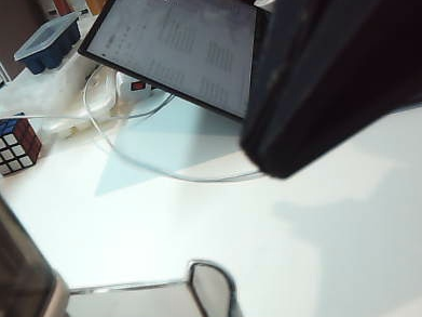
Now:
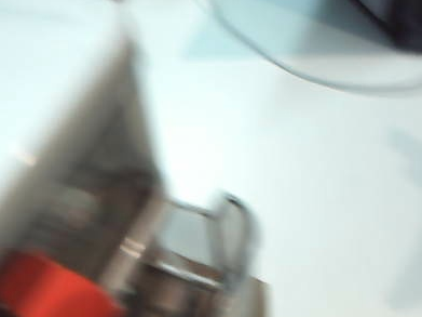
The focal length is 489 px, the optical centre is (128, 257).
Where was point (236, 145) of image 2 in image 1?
[155, 250]
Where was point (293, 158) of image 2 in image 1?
[204, 247]
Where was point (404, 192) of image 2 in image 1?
[302, 248]
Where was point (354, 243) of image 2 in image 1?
[274, 304]
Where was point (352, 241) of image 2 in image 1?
[271, 302]
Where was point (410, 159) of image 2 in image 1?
[300, 220]
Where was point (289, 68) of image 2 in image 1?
[184, 177]
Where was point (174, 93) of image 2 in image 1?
[94, 223]
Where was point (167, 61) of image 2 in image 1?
[84, 199]
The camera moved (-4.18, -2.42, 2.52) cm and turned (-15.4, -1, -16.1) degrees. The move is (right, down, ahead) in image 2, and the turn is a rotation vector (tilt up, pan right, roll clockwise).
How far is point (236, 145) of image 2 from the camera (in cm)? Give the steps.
Same point in image 1: (155, 250)
Lens distortion: small
With the camera's turn undone = (155, 250) rotated by (15.4, 1, 16.1) degrees = (185, 126)
Shift in x = 185 - 236 = -51 px
Pixels from centre = 185 - 128 = 57 px
Depth = (focal length * move right - pixels from centre * move ahead) / shift = (489 * (-4.18) - 57 * 2.52) / (-51) = (-2044.02 - 143.64) / (-51) = -2187.66 / (-51) = 42.9 cm
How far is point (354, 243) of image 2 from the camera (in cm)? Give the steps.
Same point in image 1: (274, 304)
Lens distortion: small
With the camera's turn undone = (274, 304) rotated by (15.4, 1, 16.1) degrees = (283, 214)
Shift in x = 283 - 354 = -71 px
Pixels from centre = 283 - 128 = 155 px
Depth = (focal length * move right - pixels from centre * move ahead) / shift = (489 * (-4.18) - 155 * 2.52) / (-71) = (-2044.02 - 390.6) / (-71) = -2434.62 / (-71) = 34.3 cm
